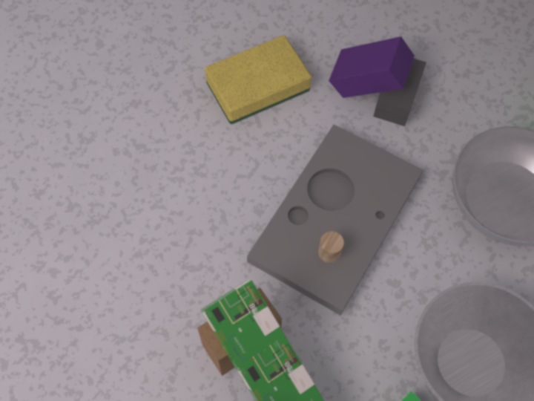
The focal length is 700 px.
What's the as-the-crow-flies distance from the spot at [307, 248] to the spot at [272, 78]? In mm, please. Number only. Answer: 199
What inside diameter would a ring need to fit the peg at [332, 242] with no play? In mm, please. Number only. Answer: 22
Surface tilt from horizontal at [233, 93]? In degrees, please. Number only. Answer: 0
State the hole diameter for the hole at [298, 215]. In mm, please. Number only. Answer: 21
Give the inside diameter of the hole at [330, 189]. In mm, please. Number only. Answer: 49
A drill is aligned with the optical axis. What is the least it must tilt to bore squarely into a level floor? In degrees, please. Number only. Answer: 25
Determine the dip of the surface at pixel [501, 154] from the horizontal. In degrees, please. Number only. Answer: 41
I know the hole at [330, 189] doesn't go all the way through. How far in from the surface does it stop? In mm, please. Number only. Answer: 9
